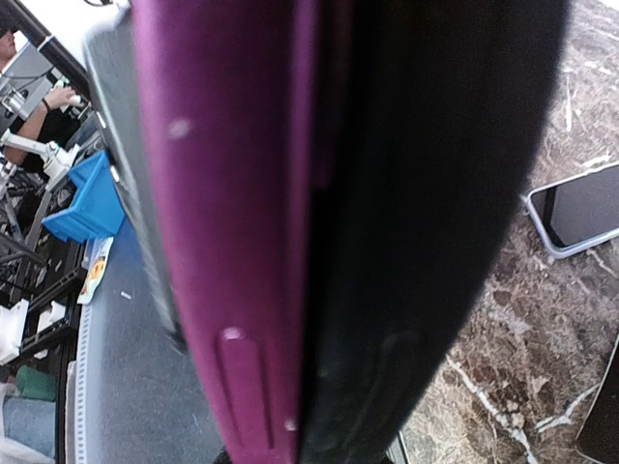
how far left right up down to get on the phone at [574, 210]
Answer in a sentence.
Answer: The move is 26.3cm right and 0.2cm up.
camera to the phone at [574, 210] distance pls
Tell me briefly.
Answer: Roughly 24.3cm from the viewpoint.
